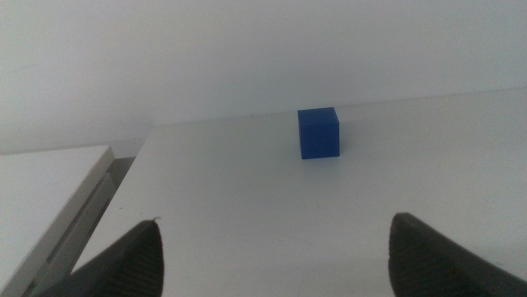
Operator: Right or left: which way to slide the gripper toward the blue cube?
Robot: Going by the photo, right.
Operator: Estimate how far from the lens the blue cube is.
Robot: Approximately 49.2 centimeters.
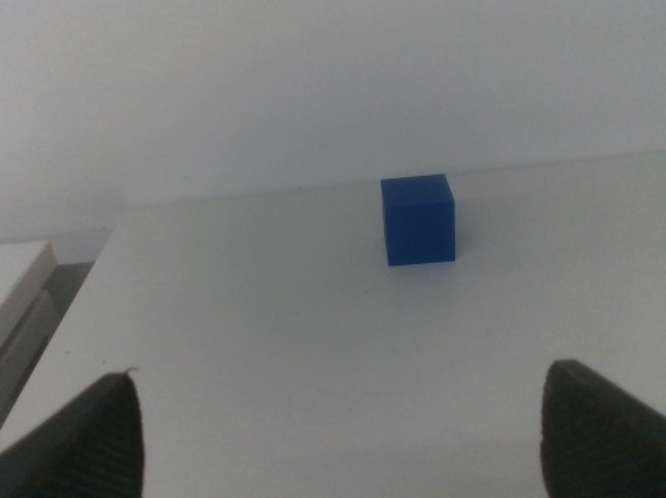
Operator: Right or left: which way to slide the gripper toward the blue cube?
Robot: Going by the photo, right.
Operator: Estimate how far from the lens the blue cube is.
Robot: Approximately 48.1 centimeters.
